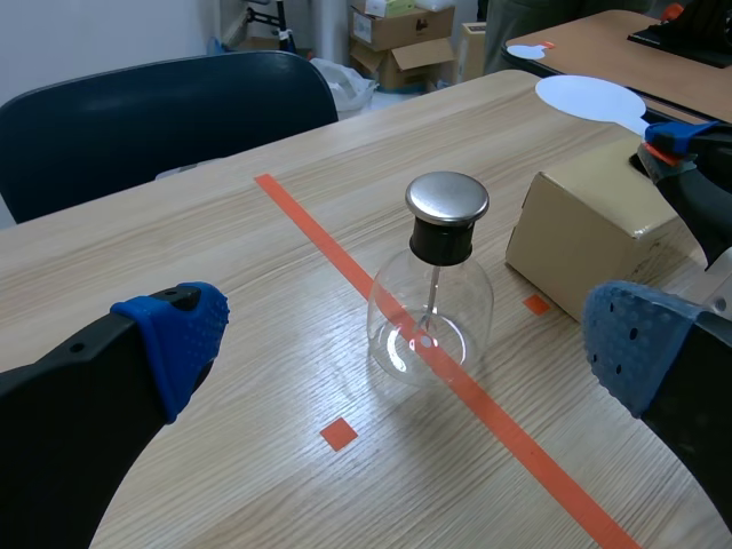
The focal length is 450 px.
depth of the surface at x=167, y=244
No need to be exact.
17 inches
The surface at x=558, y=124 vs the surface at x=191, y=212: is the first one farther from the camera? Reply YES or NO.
YES
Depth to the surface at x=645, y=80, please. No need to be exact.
29 inches
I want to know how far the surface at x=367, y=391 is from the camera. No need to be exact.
13 inches
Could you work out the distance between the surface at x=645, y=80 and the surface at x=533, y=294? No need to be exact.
22 inches
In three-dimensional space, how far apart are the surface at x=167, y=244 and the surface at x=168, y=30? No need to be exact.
63 inches
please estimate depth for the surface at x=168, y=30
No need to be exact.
65 inches
